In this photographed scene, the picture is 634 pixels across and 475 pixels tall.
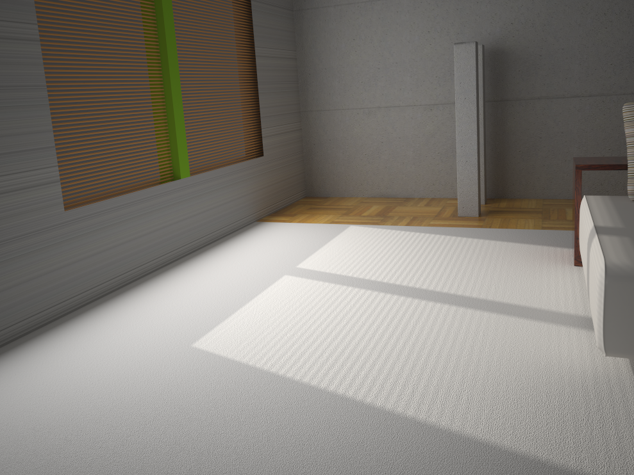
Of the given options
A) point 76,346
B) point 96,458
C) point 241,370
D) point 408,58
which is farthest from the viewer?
point 408,58

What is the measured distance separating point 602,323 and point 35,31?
346 cm

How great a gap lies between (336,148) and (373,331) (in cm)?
411

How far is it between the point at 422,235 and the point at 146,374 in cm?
291

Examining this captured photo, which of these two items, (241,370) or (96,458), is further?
(241,370)

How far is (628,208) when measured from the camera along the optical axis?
3.34 metres

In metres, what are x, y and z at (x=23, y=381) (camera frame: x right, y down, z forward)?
(-1.45, 0.71, 2.87)

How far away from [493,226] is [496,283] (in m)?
1.57

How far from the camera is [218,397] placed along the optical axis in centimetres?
260

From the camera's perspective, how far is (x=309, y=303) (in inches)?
143

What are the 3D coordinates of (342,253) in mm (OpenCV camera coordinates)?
(205, 126, 4678)

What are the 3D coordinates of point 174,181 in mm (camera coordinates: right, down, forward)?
(-1185, -468, 4697)

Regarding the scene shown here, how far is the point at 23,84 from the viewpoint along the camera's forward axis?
3.29 metres

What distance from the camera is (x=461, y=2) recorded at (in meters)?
5.97

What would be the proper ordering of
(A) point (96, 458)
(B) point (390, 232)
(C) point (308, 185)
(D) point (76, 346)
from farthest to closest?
(C) point (308, 185) → (B) point (390, 232) → (D) point (76, 346) → (A) point (96, 458)

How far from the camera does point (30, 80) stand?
3.34 meters

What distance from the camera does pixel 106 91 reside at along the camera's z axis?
401 centimetres

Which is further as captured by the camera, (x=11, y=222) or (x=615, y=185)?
(x=615, y=185)

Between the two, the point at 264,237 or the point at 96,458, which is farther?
the point at 264,237

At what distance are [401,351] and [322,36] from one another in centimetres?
479

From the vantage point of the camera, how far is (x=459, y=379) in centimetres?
261

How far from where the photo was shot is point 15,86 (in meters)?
3.24

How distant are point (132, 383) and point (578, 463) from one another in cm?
194
